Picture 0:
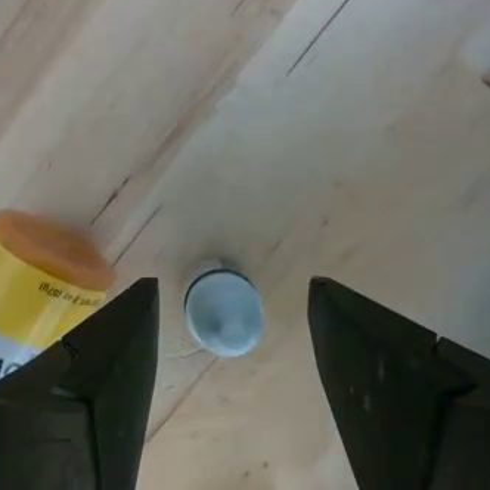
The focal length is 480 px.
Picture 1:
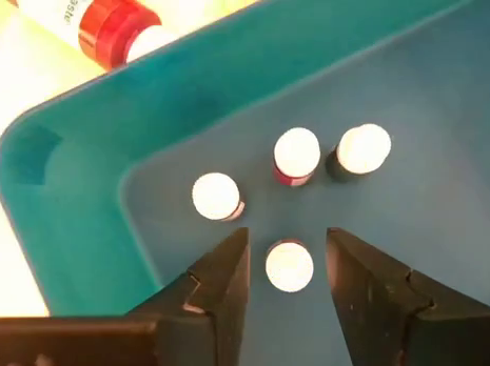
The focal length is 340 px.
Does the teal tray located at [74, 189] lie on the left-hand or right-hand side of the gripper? left
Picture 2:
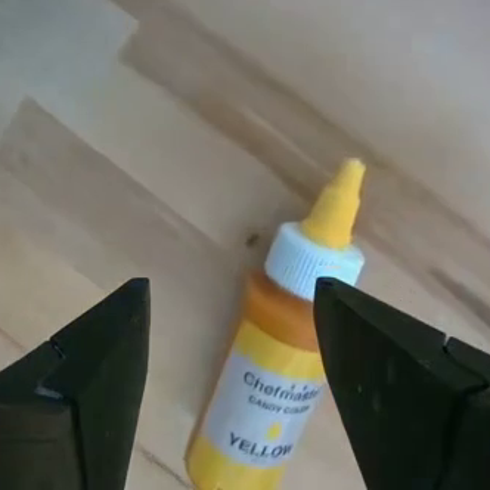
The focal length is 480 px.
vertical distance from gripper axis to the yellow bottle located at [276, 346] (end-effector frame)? down by 0.03 m
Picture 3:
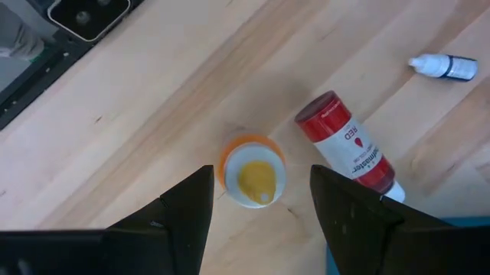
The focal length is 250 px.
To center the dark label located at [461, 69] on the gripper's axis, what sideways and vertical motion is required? right by 0.15 m; up by 0.04 m
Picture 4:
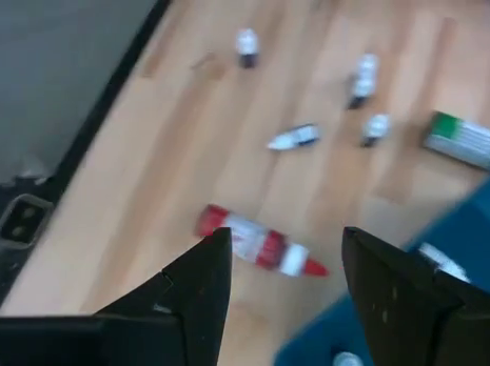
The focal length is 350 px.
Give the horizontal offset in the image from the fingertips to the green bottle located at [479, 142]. right by 0.19 m
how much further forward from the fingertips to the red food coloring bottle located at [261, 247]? 0.16 m
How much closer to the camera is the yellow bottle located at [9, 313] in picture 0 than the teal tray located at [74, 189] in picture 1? 0.03 m
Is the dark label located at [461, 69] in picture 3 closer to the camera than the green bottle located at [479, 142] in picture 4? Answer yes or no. yes
